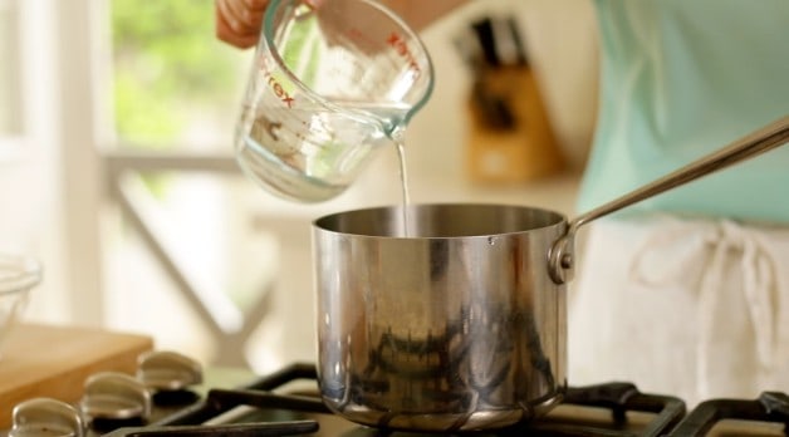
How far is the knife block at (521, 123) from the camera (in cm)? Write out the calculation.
Endpoints: (515, 65), (515, 183)
True size ≈ 18.1 cm
Apparent size = 183 − 65 = 118 px
Focal length ≈ 1840 px
Depth = focal length × true size / apparent size = 1840 × 18.1 / 118 = 282.2 cm
